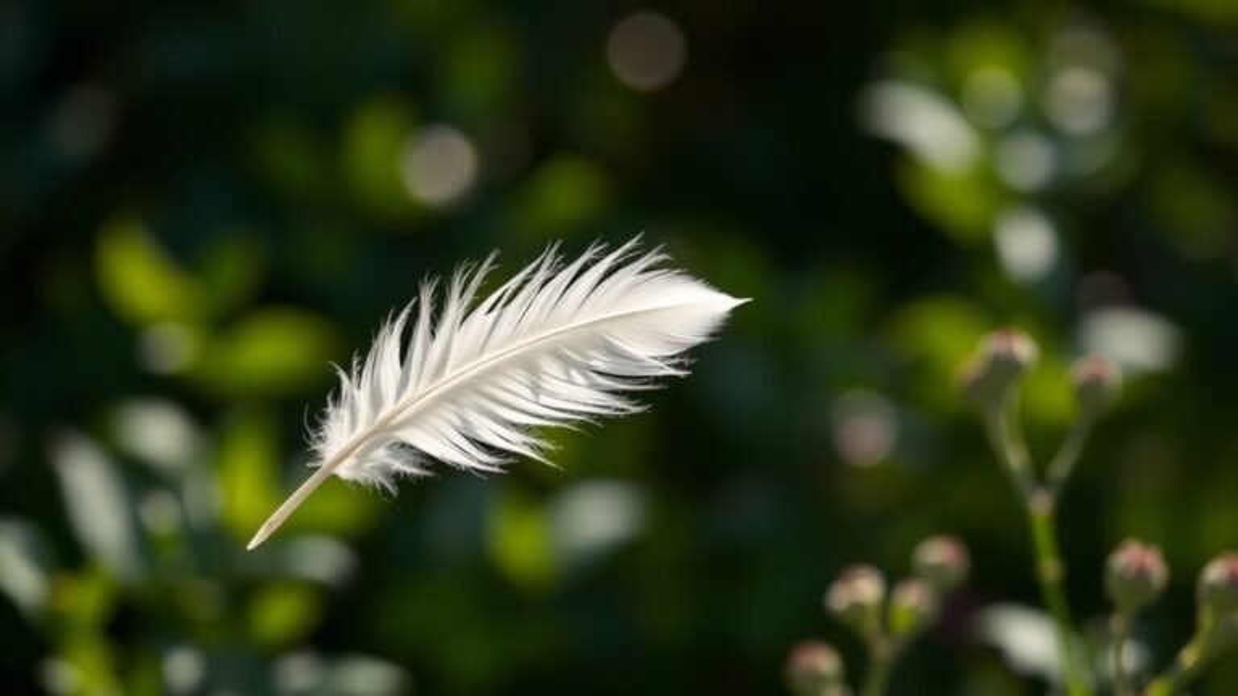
<question>Depth to the green leaf at (268, 355), please. Measure in centimeters.</question>
<answer>approx. 59.4 cm</answer>
<question>Tell which is farther away: the sunlit leaf at (97, 505) or the surface at (444, 144).</question>
<answer>the surface at (444, 144)</answer>
<question>quick q: the white feather farther from cam than the surface at (149, 131)?</question>
<answer>no</answer>
<question>Can you tell if the flower bud at (998, 366) is more than 70 cm away from the camera?</question>
<answer>no</answer>
<question>How far apart, point to point, are the flower bud at (998, 366) and the sunlit leaf at (97, 505)? Measure in centimeters.</question>
<answer>approx. 18.1 cm</answer>
<question>How far back from the lens is the surface at (547, 103)? Measure in centimeters.</question>
<answer>approx. 73.0 cm</answer>
